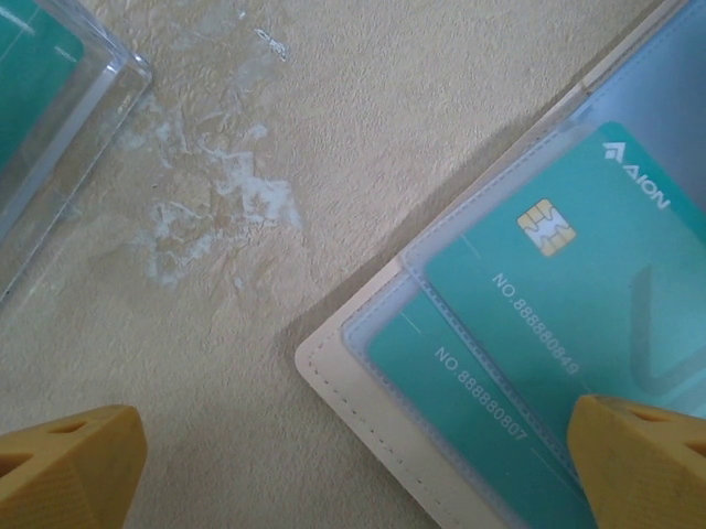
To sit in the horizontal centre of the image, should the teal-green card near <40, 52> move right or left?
right
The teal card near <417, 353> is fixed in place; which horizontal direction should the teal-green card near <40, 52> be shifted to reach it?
right
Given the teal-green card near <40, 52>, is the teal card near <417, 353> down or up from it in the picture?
down
